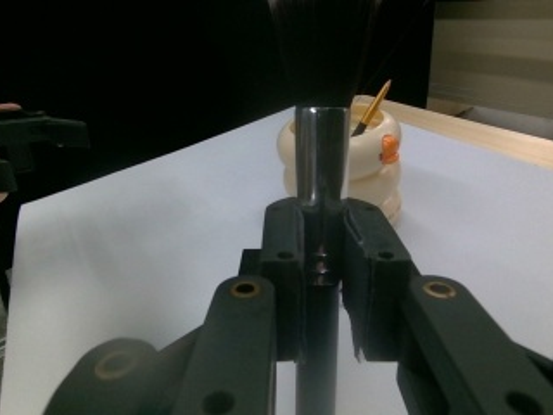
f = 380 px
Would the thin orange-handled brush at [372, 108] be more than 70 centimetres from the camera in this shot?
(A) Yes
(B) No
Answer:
B
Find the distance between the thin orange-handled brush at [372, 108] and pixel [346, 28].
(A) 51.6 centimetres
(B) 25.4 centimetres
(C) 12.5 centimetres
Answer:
B
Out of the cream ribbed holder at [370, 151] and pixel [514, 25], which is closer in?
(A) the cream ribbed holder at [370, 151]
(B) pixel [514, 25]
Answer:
A
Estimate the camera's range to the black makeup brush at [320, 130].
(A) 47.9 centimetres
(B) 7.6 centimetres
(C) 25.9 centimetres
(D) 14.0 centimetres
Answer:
B
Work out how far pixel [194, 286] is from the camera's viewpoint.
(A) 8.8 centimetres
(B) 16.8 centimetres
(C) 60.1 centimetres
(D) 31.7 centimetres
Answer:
D
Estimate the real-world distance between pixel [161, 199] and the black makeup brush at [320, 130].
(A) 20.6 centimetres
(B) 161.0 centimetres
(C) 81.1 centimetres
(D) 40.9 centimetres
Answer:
D
